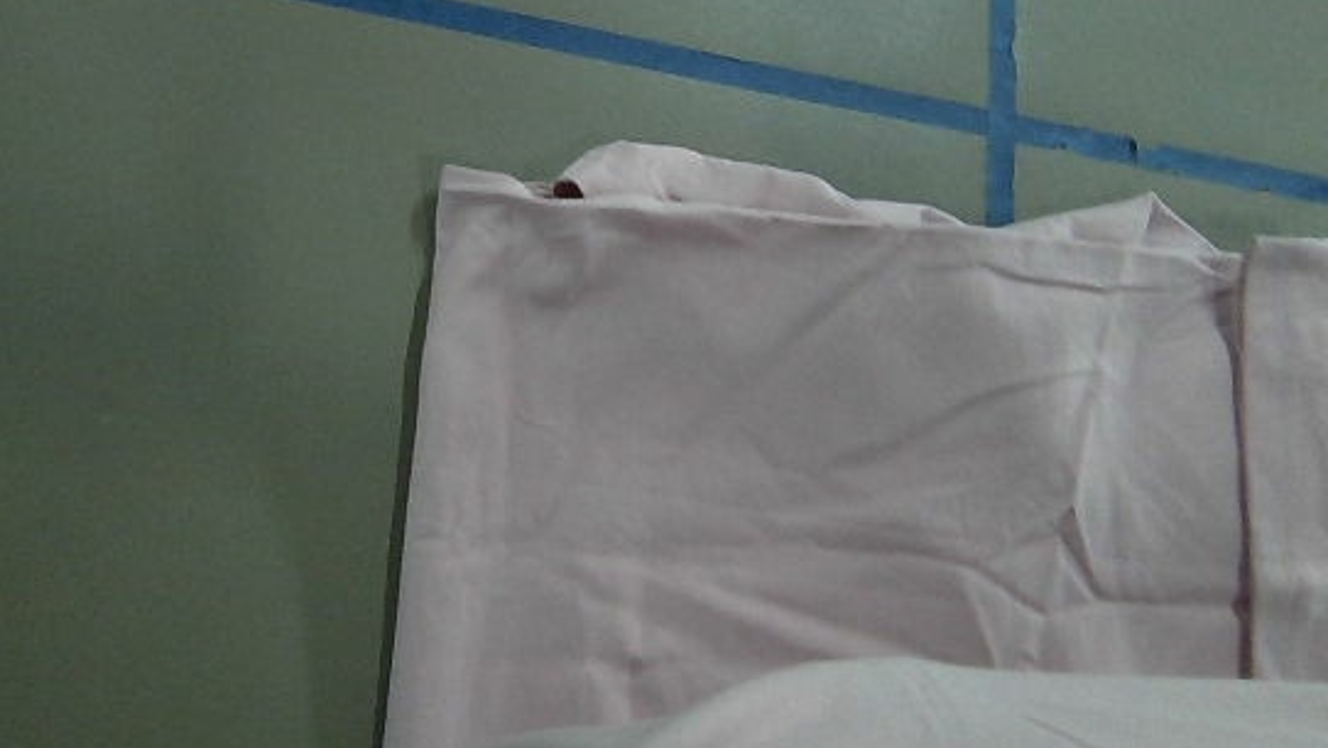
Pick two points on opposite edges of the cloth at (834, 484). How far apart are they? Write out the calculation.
Real size ≈ 26.0 cm
Edges: (410, 490), (1241, 479)
Size in the image = √((1241 - 410)² + (490 - 479)²) = 831 px
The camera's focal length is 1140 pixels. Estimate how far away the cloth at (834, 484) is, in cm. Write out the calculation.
Depth = focal length · real size / size in the image = 1140 · 26.0 / 831 = 35.7 cm
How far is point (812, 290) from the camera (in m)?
0.354
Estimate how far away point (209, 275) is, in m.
0.326
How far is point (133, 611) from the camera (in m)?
0.302
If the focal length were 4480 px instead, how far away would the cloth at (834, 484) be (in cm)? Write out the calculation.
Depth = focal length · real size / size in the image = 4480 · 26.0 / 831 = 140.2 cm
